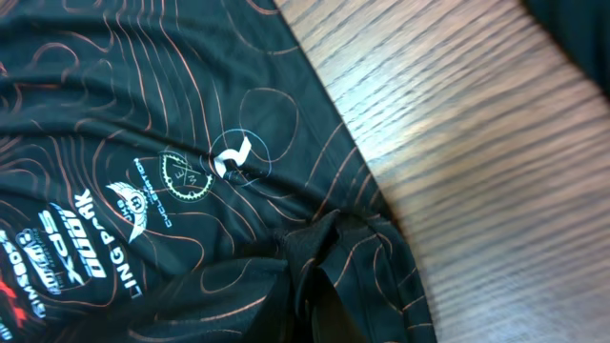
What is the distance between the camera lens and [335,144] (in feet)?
0.586

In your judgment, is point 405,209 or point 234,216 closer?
point 405,209

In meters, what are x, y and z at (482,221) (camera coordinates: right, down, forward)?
(0.094, 0.027, 0.159)

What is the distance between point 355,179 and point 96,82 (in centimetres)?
20.1

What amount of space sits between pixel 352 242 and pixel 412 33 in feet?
0.373

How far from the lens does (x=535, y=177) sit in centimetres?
15.0

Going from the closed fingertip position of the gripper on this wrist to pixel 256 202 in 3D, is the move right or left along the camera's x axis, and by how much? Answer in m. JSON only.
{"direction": "left", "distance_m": 0.029}

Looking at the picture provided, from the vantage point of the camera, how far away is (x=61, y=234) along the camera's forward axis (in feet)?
0.820

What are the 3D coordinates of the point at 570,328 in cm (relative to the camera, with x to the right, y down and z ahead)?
(13.3, 7.8, 15.2)

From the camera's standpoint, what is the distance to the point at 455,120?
0.159 metres

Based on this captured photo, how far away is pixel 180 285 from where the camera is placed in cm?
22.1

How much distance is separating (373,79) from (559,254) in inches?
5.04

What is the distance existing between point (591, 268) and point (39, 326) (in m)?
0.407

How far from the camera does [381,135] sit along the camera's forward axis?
0.171 m

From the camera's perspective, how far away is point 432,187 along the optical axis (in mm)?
165

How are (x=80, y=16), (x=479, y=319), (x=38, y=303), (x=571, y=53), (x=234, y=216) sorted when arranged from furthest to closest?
(x=38, y=303) > (x=80, y=16) > (x=234, y=216) > (x=479, y=319) > (x=571, y=53)

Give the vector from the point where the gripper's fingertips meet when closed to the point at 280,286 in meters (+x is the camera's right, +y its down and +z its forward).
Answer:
(-0.005, -0.006, -0.018)

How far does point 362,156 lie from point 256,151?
0.065 m

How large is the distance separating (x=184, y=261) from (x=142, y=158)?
8.0 cm

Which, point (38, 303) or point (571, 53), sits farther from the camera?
point (38, 303)

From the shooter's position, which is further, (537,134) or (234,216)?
(234,216)

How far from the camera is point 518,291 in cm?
15.8

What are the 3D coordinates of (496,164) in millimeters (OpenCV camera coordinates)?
(98, -3, 155)

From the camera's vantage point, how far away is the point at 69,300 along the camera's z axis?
259 mm

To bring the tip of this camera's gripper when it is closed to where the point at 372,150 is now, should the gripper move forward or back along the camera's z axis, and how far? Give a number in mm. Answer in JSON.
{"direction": "forward", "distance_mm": 78}

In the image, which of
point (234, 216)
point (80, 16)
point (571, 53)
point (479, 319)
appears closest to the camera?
point (571, 53)

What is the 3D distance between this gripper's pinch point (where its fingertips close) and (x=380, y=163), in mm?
97
